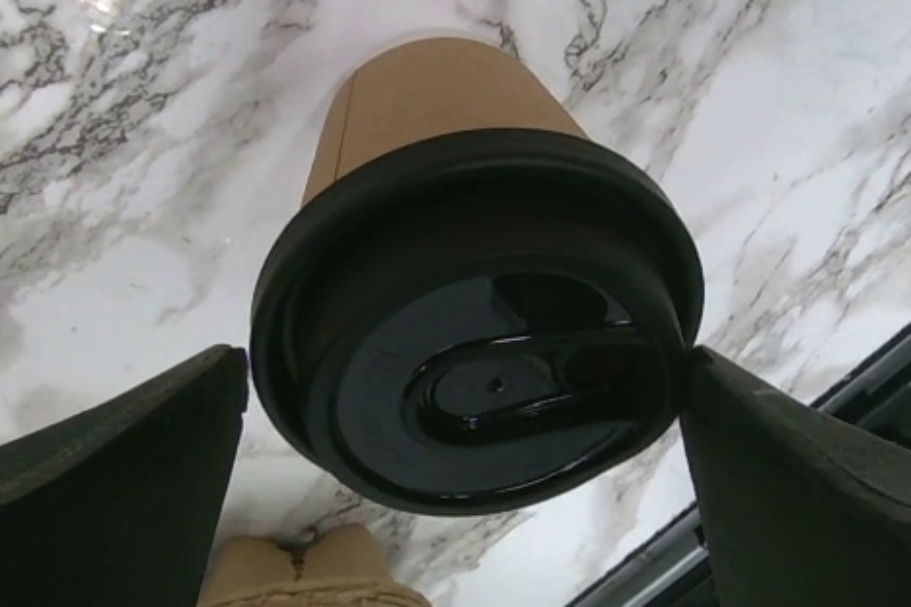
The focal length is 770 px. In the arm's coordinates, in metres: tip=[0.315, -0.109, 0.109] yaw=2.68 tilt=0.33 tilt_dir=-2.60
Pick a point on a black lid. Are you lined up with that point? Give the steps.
Black lid: pixel (475, 314)
Where the gripper would land: (459, 360)
Offset right in the image ~ 0.001 m
Offset up in the image ~ 0.028 m
Image right, in the arm's axes = (cos(yaw), sin(yaw)) = (cos(2.68), sin(2.68)) = (-0.895, 0.445)
Image up, in the arm's axes = (-sin(yaw), cos(yaw)) = (-0.445, -0.895)
Move = offset right * image right + offset up * image up = 0.001 * (-0.895, 0.445) + 0.028 * (-0.445, -0.895) = (-0.013, -0.025) m
Target = tip + move = (0.315, -0.109) + (-0.013, -0.025) = (0.302, -0.134) m
Length of the move = sqrt((-0.013)**2 + (-0.025)**2) = 0.028 m
Lined up (within 0.02 m)? 0.028 >= 0.02, so no
